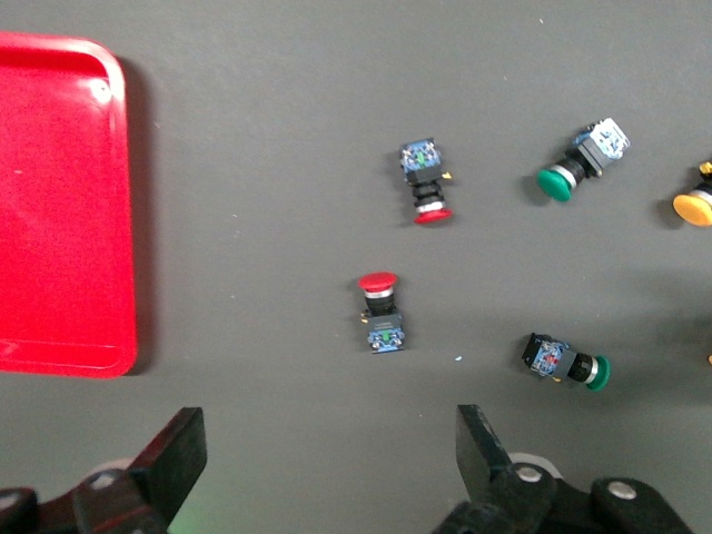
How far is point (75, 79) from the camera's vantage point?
41.7cm

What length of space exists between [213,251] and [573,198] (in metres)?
0.372

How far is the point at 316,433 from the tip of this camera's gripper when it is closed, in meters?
0.353

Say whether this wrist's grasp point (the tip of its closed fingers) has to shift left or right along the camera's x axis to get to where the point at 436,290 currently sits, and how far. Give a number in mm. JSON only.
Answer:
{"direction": "right", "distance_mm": 92}

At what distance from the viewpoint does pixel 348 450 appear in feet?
1.629

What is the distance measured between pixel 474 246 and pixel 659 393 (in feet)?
0.876

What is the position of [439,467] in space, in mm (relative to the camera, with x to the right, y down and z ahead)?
(93, 227, 498)

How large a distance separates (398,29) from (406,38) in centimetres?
1.1

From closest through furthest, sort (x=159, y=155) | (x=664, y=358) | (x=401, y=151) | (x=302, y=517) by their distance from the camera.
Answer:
(x=401, y=151) → (x=159, y=155) → (x=664, y=358) → (x=302, y=517)

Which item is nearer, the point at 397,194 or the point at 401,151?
the point at 401,151

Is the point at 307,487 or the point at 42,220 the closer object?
the point at 42,220

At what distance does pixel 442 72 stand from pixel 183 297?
35.0 cm

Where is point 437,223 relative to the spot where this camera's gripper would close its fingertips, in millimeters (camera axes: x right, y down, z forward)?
(90, -112, 275)

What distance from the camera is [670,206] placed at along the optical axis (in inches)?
16.89

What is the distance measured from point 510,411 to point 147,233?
438mm

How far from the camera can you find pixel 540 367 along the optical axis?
0.439 meters

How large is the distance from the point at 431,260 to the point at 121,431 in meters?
0.406

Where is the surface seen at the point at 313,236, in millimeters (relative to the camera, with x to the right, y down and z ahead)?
(-48, -36, 446)

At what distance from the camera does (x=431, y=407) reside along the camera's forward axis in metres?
0.483

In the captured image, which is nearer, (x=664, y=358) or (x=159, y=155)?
(x=159, y=155)

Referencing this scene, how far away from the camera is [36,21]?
40.9 centimetres

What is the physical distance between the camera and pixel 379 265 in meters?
0.450

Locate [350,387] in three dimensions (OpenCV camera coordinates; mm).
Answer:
(-9, 129, 480)

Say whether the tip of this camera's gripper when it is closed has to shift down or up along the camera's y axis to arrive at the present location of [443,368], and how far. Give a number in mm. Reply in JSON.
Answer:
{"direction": "down", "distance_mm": 44}

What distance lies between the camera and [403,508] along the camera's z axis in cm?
51.1

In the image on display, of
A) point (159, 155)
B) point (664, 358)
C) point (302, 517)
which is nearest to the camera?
point (159, 155)

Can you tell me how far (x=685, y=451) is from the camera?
48.4cm
